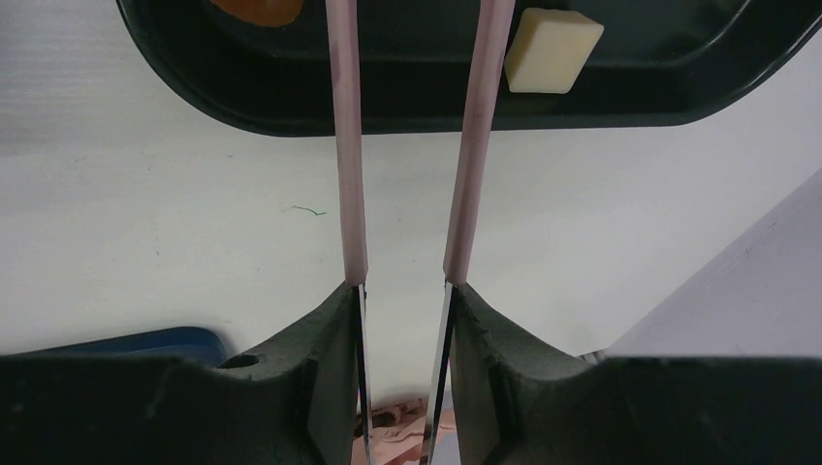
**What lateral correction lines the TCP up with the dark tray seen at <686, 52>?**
right by 127 mm

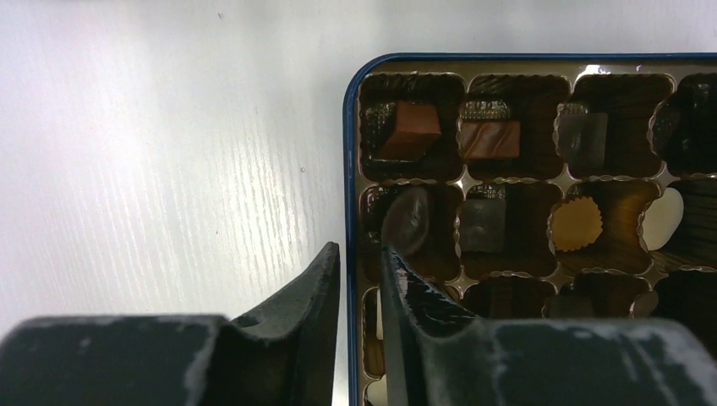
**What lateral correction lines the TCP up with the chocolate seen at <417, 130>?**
right by 25 mm

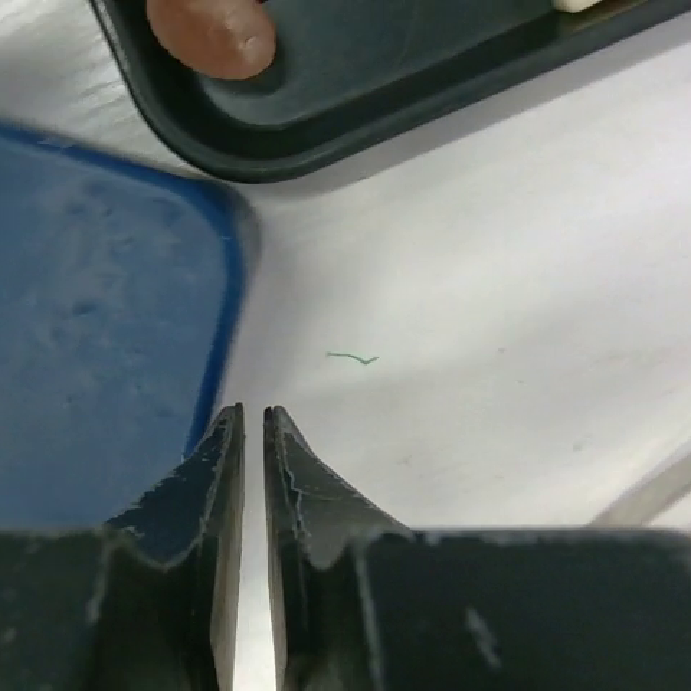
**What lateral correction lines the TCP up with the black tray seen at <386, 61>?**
right by 40 mm

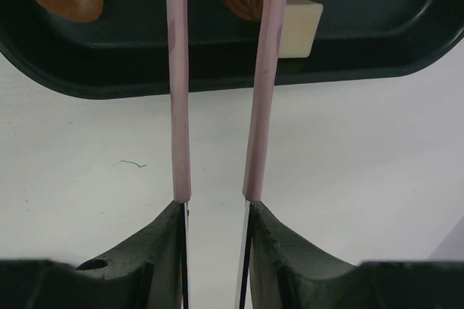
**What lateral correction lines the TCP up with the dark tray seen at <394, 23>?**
right by 106 mm

